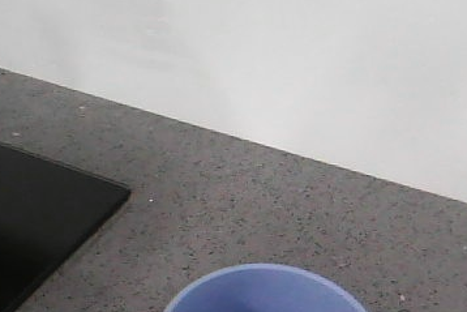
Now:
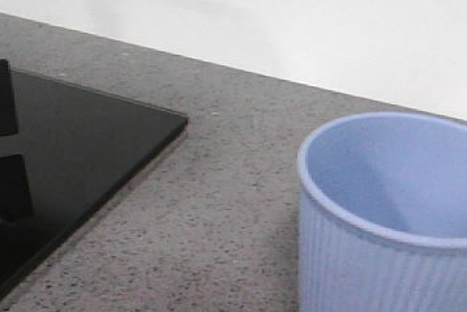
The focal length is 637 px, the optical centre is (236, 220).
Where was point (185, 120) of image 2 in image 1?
[127, 192]
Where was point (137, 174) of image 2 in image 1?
[71, 256]
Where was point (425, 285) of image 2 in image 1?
out of view
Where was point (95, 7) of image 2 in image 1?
[54, 58]
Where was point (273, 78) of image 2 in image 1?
[225, 136]
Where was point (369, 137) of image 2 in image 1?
[246, 286]
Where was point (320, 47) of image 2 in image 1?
[268, 109]
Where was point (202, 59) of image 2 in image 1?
[158, 112]
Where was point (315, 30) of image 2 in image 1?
[262, 93]
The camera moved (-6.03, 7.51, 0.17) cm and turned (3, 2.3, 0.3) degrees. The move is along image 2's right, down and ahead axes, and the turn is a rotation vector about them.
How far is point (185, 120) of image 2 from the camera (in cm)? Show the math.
Same point in image 1: (127, 192)
Lens distortion: small
Corrected for the turn = (127, 192) rotated by (-3, -2.3, -0.3) degrees = (101, 226)
Disparity in y = 226 − 120 = 106 px
Pixels from centre = 226 − 220 = 6 px
Depth = (focal length × move down − pixels from centre × move ahead) / disparity = (637 × 7.51 − 6 × 0.17) / 106 = (4783.87 − 1.02) / 106 = 4782.85 / 106 = 45.1 cm
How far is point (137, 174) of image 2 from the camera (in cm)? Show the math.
Same point in image 1: (71, 256)
Lens distortion: small
Corrected for the turn = (71, 256) rotated by (-3, -2.3, -0.3) degrees = (43, 291)
Disparity in y = 291 − 174 = 117 px
Pixels from centre = 291 − 220 = 71 px
Depth = (focal length × move down − pixels from centre × move ahead) / disparity = (637 × 7.51 − 71 × 0.17) / 117 = (4783.87 − 12.07) / 117 = 4771.8 / 117 = 40.8 cm
